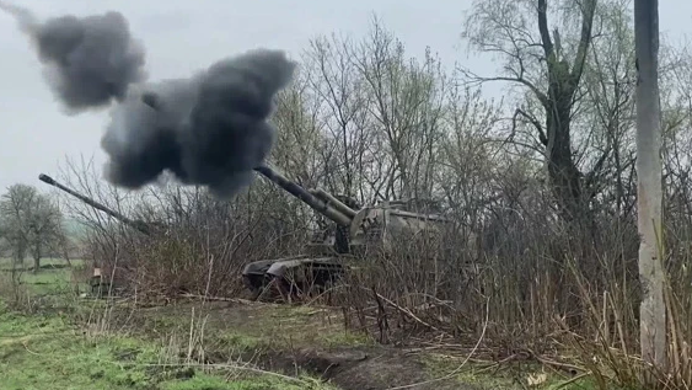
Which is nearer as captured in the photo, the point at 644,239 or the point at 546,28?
the point at 644,239

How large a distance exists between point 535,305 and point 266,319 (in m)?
5.68

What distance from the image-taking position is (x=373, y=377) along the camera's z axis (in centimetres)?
773

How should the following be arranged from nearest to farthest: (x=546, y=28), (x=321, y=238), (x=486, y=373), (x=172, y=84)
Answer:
1. (x=486, y=373)
2. (x=172, y=84)
3. (x=321, y=238)
4. (x=546, y=28)

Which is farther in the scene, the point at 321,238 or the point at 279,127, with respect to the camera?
the point at 279,127

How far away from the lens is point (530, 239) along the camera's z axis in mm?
8361

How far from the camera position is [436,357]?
829cm

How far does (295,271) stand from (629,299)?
845 cm

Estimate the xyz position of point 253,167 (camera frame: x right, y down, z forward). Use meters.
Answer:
(-1.51, -0.44, 14.24)

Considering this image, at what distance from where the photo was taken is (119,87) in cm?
1245

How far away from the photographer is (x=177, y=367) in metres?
8.18

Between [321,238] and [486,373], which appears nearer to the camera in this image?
[486,373]

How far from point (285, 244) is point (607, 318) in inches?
472

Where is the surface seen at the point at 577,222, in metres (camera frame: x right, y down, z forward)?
(2.15, 0.25, 8.15)

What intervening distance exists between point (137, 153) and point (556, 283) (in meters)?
7.50

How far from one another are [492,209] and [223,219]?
8957 millimetres

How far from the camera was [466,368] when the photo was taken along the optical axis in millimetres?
7731

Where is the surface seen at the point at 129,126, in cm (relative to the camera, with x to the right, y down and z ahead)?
(-321, -102, 1291)

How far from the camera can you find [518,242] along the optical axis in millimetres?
8423

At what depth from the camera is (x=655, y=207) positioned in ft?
19.6

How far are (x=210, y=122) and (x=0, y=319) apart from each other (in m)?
4.64

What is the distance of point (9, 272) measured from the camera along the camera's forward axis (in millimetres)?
19975

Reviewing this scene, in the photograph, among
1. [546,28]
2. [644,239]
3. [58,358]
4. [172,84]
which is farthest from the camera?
[546,28]
